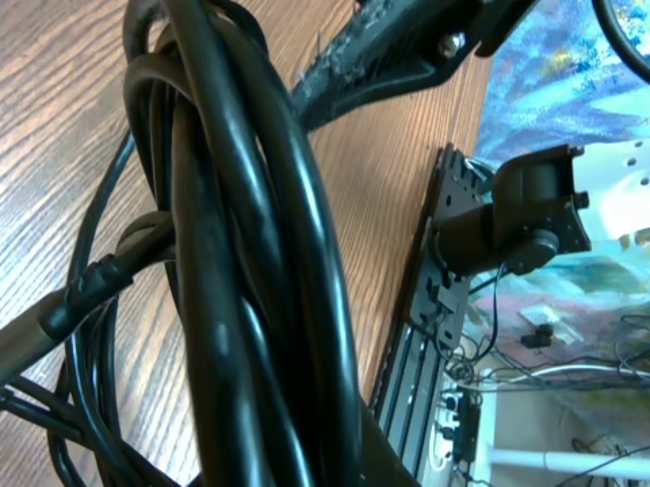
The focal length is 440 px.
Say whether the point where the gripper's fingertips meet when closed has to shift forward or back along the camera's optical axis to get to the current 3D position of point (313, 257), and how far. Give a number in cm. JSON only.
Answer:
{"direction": "back", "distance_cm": 2.9}

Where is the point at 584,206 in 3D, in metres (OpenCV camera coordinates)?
(0.187, -0.027, 0.321)

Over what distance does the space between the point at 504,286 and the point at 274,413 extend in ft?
5.019

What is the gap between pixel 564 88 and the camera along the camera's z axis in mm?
868

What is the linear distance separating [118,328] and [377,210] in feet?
0.896

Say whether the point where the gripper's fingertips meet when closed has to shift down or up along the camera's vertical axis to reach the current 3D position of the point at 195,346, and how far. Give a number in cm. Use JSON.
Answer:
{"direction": "up", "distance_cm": 1.9}

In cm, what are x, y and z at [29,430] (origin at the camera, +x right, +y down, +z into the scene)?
(-16.8, 10.6, 24.3)

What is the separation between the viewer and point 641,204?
12.19 inches

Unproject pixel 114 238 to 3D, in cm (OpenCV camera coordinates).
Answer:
(-14.6, -0.3, 30.1)

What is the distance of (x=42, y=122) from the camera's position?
0.969 feet

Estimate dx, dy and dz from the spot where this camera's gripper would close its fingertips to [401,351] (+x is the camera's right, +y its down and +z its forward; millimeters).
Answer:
(72, 63, 303)

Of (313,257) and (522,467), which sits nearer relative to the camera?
(313,257)

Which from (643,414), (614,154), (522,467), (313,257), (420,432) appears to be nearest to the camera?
(313,257)

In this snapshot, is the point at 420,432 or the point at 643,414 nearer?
the point at 420,432

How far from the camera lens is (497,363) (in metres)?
1.708

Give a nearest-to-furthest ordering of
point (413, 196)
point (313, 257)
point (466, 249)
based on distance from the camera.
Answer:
point (313, 257) < point (466, 249) < point (413, 196)

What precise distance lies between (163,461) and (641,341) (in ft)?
5.161

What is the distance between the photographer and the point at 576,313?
143.0 cm

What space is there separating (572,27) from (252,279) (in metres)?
0.924

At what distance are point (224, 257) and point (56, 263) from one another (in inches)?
10.34

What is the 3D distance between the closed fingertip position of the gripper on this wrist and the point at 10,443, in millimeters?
236

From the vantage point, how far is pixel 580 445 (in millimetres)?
1970

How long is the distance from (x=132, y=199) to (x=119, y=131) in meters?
0.054

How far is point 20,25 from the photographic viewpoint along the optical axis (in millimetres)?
306

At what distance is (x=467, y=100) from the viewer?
635 mm

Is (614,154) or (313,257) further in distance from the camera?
(614,154)

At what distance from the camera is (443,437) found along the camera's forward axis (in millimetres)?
1549
